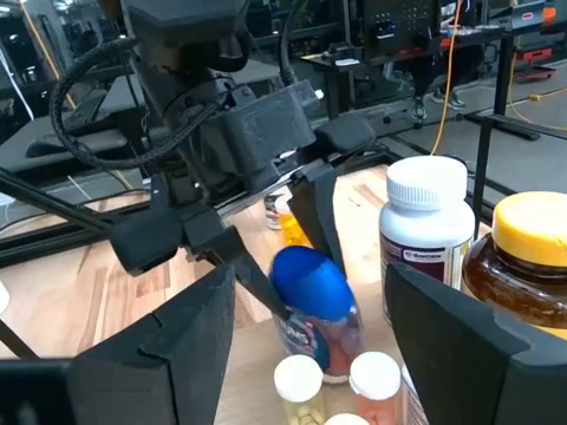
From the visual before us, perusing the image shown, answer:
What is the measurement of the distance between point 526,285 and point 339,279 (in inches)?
3.83

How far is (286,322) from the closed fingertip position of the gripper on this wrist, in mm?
144

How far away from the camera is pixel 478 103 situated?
3432 millimetres

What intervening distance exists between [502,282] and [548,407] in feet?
0.493

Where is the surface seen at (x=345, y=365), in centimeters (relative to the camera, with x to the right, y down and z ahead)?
(4.0, 9.8, 24.5)

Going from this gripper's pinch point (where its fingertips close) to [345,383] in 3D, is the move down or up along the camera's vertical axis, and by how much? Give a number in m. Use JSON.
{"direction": "down", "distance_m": 0.101}

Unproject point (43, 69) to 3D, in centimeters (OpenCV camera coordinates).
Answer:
(-194.6, -116.2, 305.0)

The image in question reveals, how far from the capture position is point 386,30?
2116mm

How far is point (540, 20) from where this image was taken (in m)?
2.387

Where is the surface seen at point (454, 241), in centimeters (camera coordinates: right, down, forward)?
(10.8, 1.8, 24.2)

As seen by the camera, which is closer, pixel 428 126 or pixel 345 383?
pixel 345 383

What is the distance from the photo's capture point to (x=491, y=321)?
6.9 centimetres

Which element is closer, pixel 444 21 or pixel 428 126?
pixel 444 21

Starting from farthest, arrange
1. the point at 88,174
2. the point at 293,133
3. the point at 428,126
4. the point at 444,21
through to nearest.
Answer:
1. the point at 428,126
2. the point at 444,21
3. the point at 88,174
4. the point at 293,133

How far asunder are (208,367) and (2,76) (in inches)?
150.10

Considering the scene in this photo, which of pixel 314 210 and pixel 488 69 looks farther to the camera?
pixel 488 69

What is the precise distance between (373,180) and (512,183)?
1.933 meters

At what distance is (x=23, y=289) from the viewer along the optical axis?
510 millimetres

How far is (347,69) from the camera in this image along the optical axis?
2.244 m

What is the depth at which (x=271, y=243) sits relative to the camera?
520 mm

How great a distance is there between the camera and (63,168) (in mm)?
853

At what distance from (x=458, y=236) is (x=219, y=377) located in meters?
0.202

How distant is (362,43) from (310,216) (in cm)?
216.5

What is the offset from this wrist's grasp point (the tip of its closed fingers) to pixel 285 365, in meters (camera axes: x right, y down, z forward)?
(-0.009, 0.067, 0.104)

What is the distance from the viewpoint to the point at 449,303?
0.077 metres

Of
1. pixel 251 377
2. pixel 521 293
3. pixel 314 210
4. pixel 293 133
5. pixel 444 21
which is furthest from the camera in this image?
pixel 444 21

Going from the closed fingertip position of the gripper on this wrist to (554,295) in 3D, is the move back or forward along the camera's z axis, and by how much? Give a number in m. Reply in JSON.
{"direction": "forward", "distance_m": 0.061}
